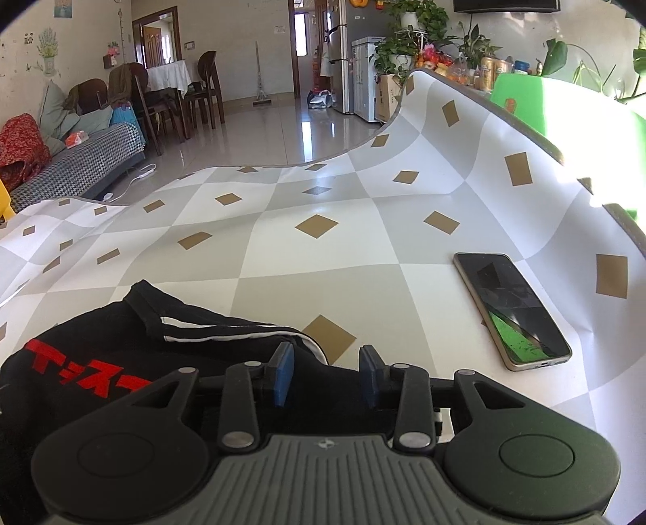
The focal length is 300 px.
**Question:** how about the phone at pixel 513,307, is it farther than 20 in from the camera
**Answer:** Nope

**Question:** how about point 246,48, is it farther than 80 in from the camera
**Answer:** Yep

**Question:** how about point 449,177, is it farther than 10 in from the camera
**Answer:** Yep

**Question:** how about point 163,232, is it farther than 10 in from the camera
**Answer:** Yep

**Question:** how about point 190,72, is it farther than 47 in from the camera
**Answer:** Yep

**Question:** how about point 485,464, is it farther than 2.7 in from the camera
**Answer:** Nope

